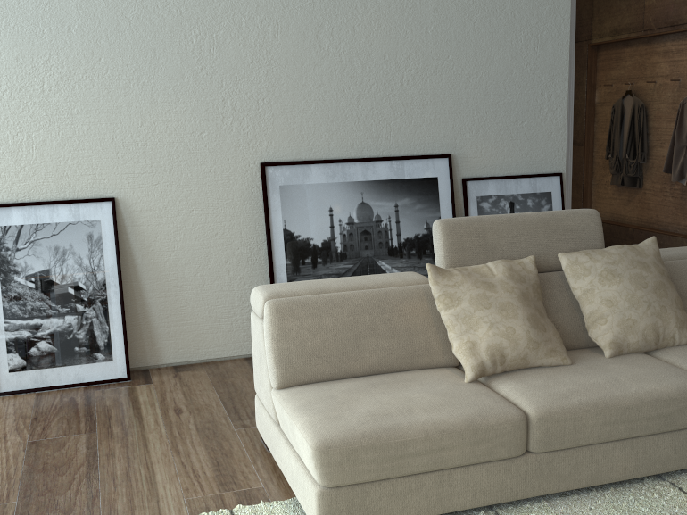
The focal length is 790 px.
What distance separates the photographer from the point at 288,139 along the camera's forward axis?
14.9 feet

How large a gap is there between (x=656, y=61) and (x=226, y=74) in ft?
14.2

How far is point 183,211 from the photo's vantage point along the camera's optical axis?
441cm

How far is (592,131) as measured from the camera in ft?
25.9

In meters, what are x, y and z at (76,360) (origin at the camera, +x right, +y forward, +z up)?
(-1.43, 4.20, -0.55)

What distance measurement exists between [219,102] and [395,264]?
1384 millimetres

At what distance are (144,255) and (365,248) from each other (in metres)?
1.27

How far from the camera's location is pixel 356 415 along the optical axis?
266 centimetres

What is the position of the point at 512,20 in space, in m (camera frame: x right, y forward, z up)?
(1.02, 4.85, 1.43)

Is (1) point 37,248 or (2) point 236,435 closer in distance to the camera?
(2) point 236,435

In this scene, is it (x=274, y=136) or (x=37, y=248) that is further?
(x=274, y=136)

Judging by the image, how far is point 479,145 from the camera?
491 centimetres

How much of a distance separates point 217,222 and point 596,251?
2105mm

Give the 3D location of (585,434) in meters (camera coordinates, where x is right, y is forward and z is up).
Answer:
(0.85, 2.77, -0.62)

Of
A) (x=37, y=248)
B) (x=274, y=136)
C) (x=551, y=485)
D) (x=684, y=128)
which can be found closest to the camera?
(x=551, y=485)

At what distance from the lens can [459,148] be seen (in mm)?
4877

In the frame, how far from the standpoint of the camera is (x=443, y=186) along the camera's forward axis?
4.83m

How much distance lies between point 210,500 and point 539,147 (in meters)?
3.18

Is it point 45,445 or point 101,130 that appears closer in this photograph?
point 45,445

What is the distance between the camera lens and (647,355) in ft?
10.7

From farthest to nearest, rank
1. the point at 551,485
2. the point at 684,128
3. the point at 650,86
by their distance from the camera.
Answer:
1. the point at 650,86
2. the point at 684,128
3. the point at 551,485

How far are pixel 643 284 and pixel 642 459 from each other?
2.51ft

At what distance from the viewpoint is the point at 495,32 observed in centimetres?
483
